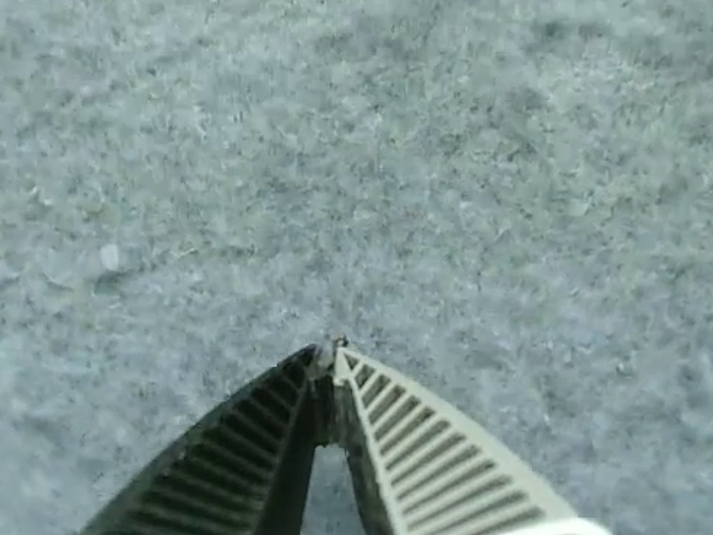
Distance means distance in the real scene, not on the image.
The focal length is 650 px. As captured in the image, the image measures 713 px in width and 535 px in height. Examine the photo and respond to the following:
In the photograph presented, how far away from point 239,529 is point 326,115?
0.09 metres

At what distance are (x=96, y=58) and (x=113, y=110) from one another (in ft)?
0.04

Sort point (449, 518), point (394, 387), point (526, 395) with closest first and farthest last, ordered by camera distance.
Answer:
point (449, 518) < point (394, 387) < point (526, 395)

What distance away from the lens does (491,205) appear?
0.447ft

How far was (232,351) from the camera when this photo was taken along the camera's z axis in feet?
0.46

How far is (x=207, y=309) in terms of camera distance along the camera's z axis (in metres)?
0.14

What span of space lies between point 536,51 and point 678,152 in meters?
0.04

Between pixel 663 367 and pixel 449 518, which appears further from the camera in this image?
pixel 663 367

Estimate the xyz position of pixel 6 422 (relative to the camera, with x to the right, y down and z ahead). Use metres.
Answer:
(-0.076, 0.034, 0.145)

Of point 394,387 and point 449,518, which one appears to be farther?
point 394,387

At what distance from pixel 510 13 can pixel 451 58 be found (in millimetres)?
16

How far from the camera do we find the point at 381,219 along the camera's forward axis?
5.46 inches

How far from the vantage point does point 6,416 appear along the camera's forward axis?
14.6 centimetres

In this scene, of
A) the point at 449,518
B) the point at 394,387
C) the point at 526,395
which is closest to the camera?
the point at 449,518

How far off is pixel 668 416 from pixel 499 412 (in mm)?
33

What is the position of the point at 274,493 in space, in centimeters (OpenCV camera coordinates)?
(-1.2, 3.2, 9.5)

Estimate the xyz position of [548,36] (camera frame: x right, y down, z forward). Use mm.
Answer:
(41, -49, 138)

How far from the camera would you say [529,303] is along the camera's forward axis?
13.4 cm

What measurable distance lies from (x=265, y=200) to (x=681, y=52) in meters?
0.09

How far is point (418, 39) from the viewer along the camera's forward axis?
141 millimetres

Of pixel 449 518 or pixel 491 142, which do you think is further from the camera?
pixel 491 142

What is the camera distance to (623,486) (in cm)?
12.8

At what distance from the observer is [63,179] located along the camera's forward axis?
0.15m
